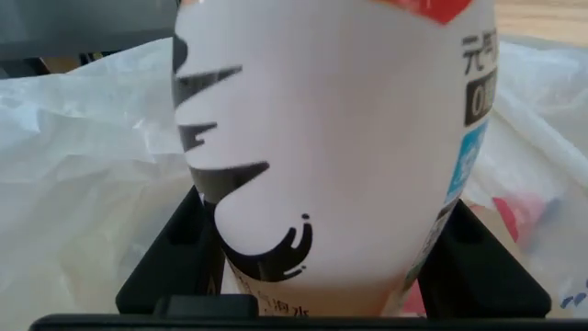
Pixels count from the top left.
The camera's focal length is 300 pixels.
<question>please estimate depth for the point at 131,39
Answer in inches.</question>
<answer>~10.9 inches</answer>
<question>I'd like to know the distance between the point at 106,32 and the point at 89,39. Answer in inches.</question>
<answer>~0.8 inches</answer>
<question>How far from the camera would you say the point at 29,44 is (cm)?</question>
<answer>~29.6 centimetres</answer>
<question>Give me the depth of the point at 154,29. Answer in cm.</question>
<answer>~27.2 centimetres</answer>
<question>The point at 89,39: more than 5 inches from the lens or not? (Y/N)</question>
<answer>Y</answer>
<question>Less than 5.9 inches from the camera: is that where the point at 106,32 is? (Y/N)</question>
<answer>N</answer>
